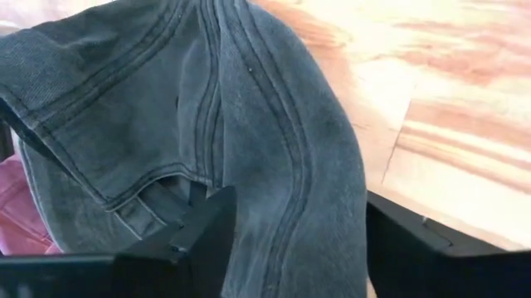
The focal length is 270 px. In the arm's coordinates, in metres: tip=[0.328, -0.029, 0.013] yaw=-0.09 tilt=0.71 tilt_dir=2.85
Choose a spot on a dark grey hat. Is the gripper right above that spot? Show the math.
Dark grey hat: at (299, 190)
Where the gripper would land: (296, 195)
Offset right in the picture ≈ 0.002 m
Offset up in the picture ≈ 0.002 m
Picture right, in the arm's axes = (cos(yaw), sin(yaw)) = (cos(-0.09), sin(-0.09)) = (0.996, -0.090)
Picture up, in the arm's axes = (-sin(yaw), cos(yaw)) = (0.090, 0.996)
Move = offset right × picture right + offset up × picture up = 0.002 × (0.996, -0.090) + 0.002 × (0.090, 0.996) = (0.002, 0.002) m
Target = tip + move = (0.328, -0.029) + (0.002, 0.002) = (0.330, -0.027) m
Length of the move = √(0.002² + 0.002²) = 0.003 m
Lined up (within 0.02 m)? 0.003 < 0.02, so yes
